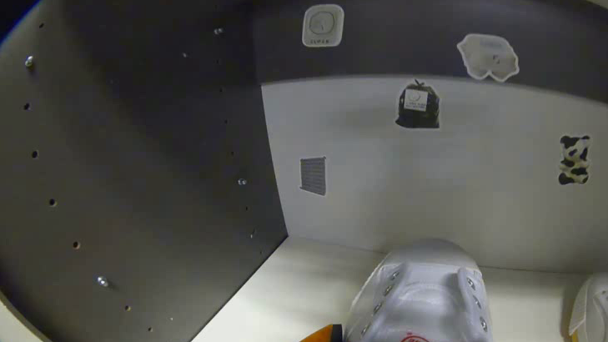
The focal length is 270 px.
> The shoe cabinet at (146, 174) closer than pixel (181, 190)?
Yes.
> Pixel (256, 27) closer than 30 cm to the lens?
Yes.
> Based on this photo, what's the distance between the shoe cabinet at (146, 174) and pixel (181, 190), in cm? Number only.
3.5
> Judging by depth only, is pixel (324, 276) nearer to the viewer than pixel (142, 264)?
No.
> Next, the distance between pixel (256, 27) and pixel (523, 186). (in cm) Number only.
30.0
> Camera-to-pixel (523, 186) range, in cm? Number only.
17.2
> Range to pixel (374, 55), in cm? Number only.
19.4
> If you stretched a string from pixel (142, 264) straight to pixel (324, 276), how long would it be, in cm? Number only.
17.9
